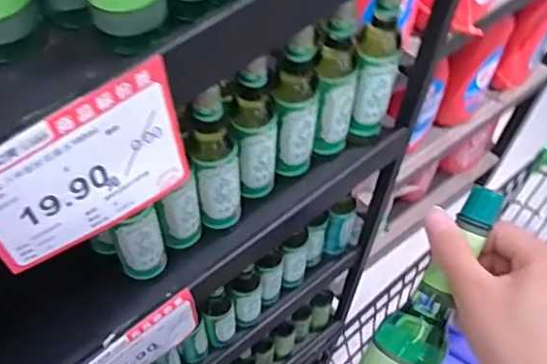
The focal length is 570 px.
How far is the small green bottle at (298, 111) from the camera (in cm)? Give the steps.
Edges: (293, 37), (300, 175)
True span ≈ 14.4 cm
Span in pixels = √((300 - 293)² + (175 - 37)²) = 138 px
Distance = focal length · true span / span in pixels = 570 · 14.4 / 138 = 59.5 cm
